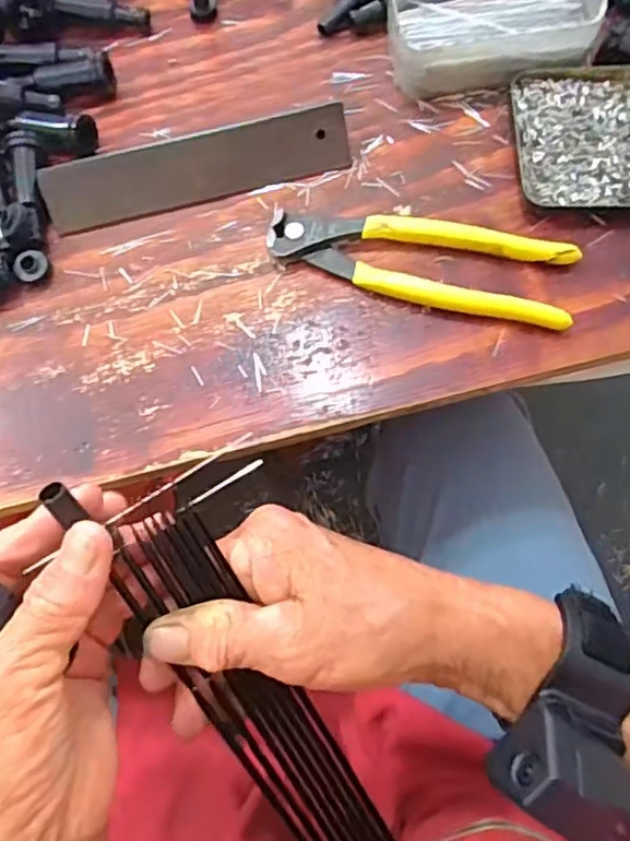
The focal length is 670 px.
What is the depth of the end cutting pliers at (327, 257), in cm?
36.4
